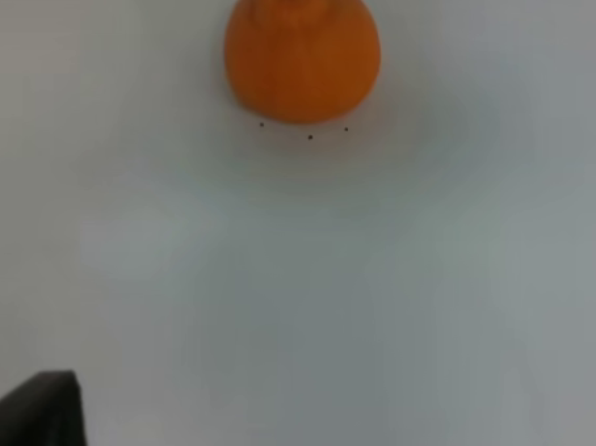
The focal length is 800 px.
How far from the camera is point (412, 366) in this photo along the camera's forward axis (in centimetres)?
37.5

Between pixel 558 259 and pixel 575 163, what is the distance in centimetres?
6.0

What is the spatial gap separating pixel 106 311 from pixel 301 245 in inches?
3.91

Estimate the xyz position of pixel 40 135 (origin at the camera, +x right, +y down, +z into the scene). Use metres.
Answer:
(-0.138, -0.047, 0.439)

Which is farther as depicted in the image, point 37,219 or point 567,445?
point 37,219

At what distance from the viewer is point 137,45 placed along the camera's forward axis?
46.8 centimetres

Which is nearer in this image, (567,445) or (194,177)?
(567,445)

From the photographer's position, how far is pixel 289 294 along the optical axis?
39.3cm

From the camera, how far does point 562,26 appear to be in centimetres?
47.1

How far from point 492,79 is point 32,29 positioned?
0.267 m

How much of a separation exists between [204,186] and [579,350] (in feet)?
0.672

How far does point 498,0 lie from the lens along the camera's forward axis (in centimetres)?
48.2

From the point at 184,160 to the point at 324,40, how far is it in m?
0.099

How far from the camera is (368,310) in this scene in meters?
0.388

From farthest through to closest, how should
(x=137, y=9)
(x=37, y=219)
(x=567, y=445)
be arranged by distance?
(x=137, y=9)
(x=37, y=219)
(x=567, y=445)

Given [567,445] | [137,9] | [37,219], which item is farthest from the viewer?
[137,9]

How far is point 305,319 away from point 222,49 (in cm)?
17.4

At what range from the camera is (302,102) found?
0.420m

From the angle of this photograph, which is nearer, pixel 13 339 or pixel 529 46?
pixel 13 339

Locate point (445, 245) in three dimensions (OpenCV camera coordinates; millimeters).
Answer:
(75, 12, 404)

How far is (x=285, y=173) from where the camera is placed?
1.397 feet

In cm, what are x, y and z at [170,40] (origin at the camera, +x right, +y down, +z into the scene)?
(-7.4, -10.6, 47.0)

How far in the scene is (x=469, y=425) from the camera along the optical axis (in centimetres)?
36.2
